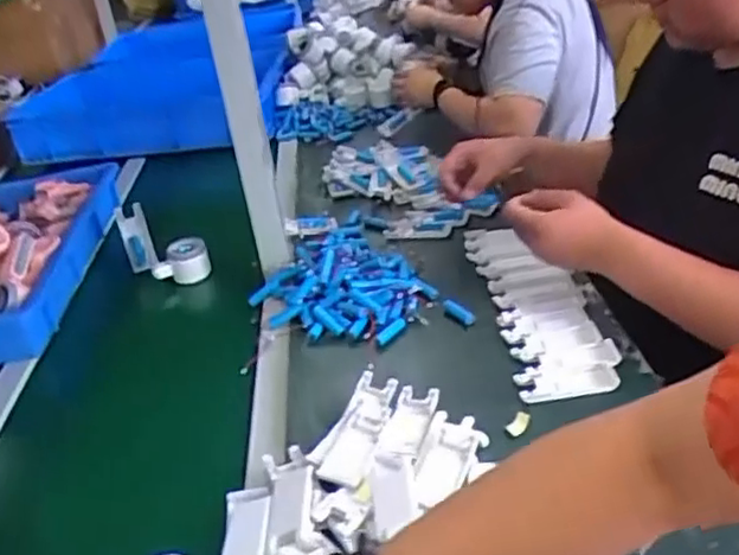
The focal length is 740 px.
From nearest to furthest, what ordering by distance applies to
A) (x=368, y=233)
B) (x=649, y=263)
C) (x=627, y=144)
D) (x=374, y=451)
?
(x=374, y=451) < (x=649, y=263) < (x=627, y=144) < (x=368, y=233)

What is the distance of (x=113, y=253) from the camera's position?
115.6 centimetres

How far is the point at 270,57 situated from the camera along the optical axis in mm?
1667

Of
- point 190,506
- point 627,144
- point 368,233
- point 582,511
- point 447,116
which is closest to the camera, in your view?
point 582,511

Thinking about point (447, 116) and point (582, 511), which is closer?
point (582, 511)

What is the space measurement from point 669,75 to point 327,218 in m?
0.542

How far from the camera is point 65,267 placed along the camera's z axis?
44.15 inches

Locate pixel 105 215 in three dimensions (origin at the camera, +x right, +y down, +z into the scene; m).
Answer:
(-0.444, -0.105, 1.253)

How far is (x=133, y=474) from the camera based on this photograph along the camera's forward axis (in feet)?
4.159

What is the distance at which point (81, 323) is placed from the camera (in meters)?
1.159

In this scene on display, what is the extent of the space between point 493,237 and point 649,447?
0.727 m

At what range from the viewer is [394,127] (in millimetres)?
1535

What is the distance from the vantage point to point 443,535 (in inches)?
15.60

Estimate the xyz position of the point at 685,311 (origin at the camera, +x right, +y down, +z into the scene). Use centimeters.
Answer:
(36.7, 3.9, 86.3)

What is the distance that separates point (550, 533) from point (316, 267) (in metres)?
0.667

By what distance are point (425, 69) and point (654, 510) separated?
1.247 m

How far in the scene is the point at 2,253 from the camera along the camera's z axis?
3.524 ft

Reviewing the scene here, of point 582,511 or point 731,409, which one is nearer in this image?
point 731,409

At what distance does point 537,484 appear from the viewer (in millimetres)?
396

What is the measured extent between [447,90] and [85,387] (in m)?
0.820

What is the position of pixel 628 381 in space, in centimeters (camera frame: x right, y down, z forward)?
(27.8, 11.1, 79.8)

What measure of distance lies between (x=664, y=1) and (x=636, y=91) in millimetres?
313

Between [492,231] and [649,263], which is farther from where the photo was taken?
[492,231]
